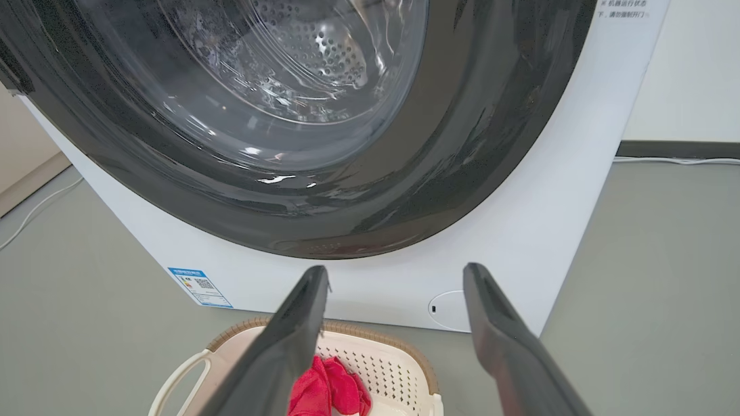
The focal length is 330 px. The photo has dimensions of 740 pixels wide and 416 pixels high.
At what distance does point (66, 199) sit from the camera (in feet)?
3.80

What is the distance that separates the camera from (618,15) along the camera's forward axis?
238 millimetres

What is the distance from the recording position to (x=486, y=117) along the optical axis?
0.27 meters

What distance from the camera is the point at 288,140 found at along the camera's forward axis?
397 millimetres

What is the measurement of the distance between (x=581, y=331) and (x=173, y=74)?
0.68 meters

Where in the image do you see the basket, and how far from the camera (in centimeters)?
[390,367], 42.5 centimeters

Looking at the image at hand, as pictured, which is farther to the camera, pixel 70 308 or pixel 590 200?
pixel 70 308

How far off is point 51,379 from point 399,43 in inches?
33.07

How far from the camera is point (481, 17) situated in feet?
0.78

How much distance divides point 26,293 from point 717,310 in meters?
1.49

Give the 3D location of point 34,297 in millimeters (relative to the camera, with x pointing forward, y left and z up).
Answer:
(814, 816, -216)

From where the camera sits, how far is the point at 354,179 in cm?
35.6

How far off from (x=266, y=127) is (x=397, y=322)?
375 mm

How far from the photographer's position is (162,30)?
36.6cm

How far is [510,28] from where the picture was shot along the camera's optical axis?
0.764 ft

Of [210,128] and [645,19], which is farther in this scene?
[210,128]

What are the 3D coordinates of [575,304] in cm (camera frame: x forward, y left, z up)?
(56.1, -36.9, -17.2)

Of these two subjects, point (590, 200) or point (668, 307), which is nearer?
point (590, 200)
